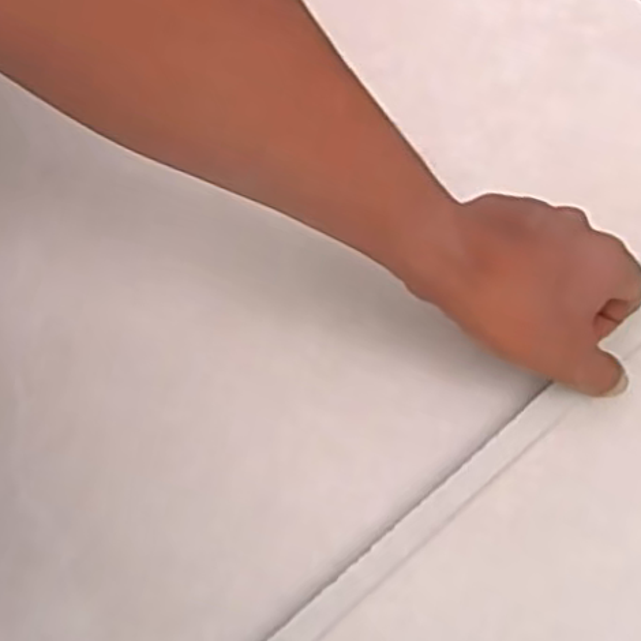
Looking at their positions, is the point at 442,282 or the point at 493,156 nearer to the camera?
the point at 442,282

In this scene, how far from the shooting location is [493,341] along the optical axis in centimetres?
38.7

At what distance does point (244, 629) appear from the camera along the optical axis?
39.9 centimetres

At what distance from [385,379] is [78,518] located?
177 mm

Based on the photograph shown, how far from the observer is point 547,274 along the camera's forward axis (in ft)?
1.213

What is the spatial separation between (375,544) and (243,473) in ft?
0.255

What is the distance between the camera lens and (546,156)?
1.636 feet

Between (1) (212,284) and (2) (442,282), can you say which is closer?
(2) (442,282)

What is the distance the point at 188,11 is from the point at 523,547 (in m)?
0.304

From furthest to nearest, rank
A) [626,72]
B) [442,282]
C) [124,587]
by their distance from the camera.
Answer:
[626,72] > [124,587] > [442,282]

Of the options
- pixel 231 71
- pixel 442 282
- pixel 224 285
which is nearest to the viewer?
pixel 231 71

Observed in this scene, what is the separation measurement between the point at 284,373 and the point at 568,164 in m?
0.208

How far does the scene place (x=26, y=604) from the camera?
40.5cm

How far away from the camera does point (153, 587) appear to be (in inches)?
16.09

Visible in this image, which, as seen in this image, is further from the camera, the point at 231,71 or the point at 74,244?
the point at 74,244

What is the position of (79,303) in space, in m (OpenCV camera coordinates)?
(-0.135, -0.009, 0.463)

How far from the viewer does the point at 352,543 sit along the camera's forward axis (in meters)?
0.417

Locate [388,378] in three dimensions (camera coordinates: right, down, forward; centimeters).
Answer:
(3.6, 3.2, 45.2)

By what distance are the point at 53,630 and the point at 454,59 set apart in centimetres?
39.6

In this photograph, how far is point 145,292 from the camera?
18.31 inches

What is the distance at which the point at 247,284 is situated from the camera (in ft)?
1.530

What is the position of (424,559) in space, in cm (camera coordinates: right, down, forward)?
(5.2, 12.0, 41.7)

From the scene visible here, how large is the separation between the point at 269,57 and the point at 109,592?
271 mm
